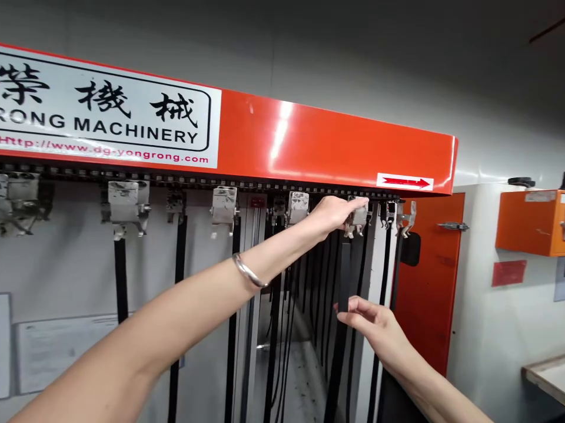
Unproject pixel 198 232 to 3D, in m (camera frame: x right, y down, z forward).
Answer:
(-0.211, 0.073, 0.538)

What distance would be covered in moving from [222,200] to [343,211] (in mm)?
159

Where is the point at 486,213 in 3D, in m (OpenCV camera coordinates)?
(0.896, 0.013, 0.683)

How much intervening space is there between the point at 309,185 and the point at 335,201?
0.07 metres

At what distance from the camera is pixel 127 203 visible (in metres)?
0.26

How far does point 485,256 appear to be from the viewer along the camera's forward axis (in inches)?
27.04

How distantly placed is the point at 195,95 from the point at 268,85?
1.63 metres

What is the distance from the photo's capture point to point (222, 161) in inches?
10.80

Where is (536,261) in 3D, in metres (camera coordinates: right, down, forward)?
(1.182, 0.318, 0.682)

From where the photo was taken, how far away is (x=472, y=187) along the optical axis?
71.8 centimetres

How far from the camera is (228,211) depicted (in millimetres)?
266

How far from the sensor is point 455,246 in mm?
791

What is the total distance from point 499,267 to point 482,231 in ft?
0.73

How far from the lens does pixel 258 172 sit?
0.28 meters

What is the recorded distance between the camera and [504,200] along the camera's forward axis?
643 millimetres

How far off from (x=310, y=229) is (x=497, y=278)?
1085 millimetres

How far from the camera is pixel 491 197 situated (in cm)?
67.8
